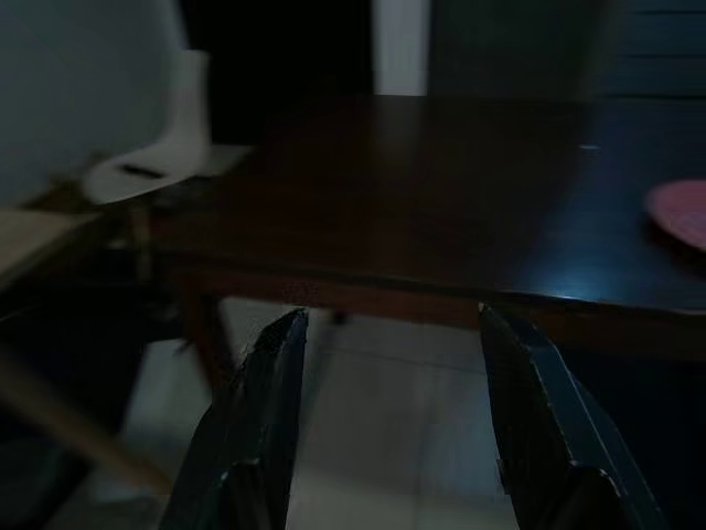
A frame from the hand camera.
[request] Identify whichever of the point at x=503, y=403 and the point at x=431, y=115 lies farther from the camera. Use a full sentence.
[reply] Depth comparison of the point at x=503, y=403 and the point at x=431, y=115: the farther is the point at x=431, y=115.
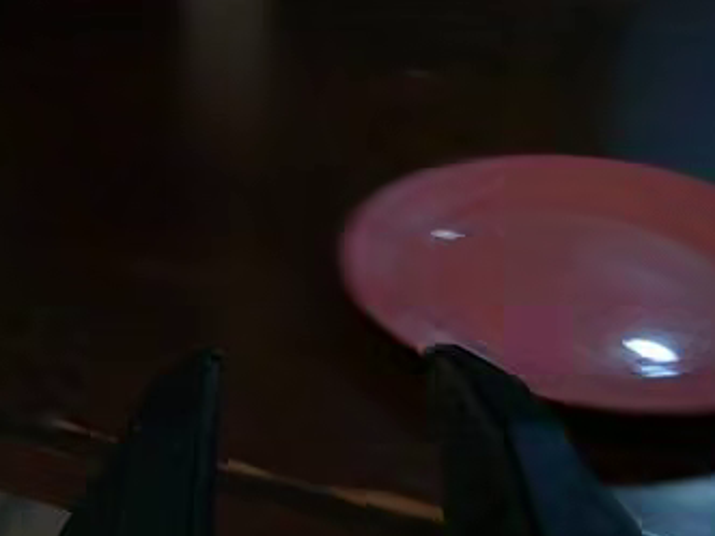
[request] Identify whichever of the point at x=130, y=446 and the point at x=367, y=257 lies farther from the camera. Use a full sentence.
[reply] Depth comparison of the point at x=130, y=446 and the point at x=367, y=257: the farther is the point at x=367, y=257.
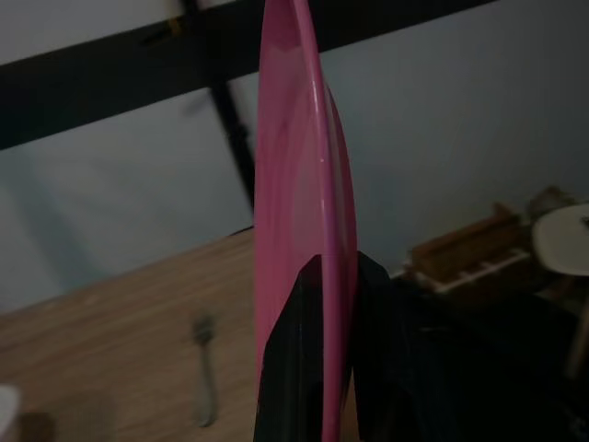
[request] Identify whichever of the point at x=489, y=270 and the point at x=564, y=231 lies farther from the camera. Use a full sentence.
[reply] Depth comparison of the point at x=489, y=270 and the point at x=564, y=231: the farther is the point at x=489, y=270.
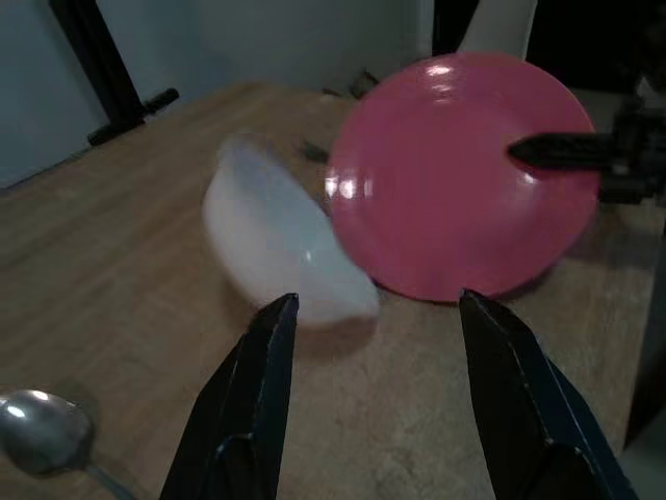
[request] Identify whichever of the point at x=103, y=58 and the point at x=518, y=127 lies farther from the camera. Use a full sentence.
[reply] Depth comparison of the point at x=103, y=58 and the point at x=518, y=127: the farther is the point at x=103, y=58.
